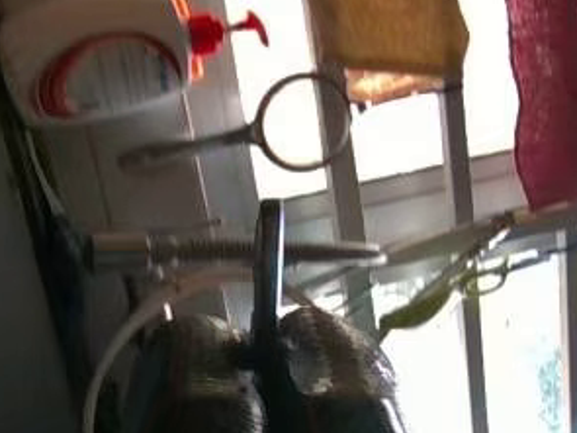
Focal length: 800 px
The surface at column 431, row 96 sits 74 centimetres from the camera.
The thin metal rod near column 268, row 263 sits 10 centimetres from the camera.
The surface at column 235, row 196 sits 72 centimetres from the camera.
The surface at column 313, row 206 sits 75 centimetres from the camera.
